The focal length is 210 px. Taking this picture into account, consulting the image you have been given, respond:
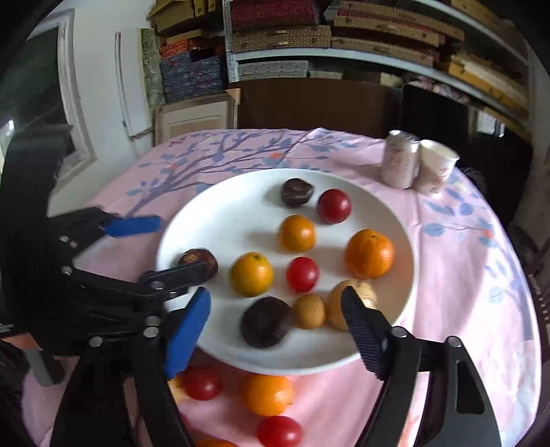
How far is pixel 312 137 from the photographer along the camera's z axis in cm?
48.1

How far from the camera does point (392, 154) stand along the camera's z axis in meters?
0.288

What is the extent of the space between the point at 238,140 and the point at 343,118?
712 millimetres

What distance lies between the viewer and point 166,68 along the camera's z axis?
1012 mm

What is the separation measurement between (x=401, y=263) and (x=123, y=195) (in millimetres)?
479

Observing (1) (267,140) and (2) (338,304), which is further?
(1) (267,140)

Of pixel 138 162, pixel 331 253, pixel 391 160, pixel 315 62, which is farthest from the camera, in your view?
pixel 315 62

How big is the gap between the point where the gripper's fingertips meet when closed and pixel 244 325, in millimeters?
40

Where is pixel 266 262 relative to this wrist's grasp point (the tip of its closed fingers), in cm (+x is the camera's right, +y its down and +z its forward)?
(-0.9, -1.4, 4.1)

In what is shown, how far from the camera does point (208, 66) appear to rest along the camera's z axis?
3.225 ft

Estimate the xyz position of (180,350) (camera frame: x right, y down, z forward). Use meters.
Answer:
(-0.039, 0.047, 0.071)

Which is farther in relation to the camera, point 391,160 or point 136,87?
point 136,87

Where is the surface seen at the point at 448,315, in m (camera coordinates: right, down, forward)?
(0.170, 0.080, 0.146)

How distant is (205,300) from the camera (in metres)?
0.107

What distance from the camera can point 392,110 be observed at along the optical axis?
80.7 cm

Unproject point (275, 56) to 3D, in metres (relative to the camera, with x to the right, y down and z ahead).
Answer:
(-0.007, -0.966, 0.848)

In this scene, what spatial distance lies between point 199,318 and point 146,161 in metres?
0.538

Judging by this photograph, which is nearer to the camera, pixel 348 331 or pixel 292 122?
pixel 348 331

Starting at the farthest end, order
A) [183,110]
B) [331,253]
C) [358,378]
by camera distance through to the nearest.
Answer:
[183,110], [331,253], [358,378]

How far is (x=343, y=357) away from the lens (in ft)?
0.379

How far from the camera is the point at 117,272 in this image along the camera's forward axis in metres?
0.213

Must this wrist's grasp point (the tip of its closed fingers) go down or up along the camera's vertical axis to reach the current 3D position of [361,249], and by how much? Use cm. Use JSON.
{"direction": "up", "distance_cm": 2.3}

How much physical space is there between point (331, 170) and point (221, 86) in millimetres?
1168

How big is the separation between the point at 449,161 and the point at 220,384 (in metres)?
0.402

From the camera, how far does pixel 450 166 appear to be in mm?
242

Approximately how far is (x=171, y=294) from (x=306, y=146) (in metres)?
0.419

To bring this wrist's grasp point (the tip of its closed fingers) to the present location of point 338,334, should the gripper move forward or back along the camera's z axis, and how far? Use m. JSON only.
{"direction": "forward", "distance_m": 0.019}
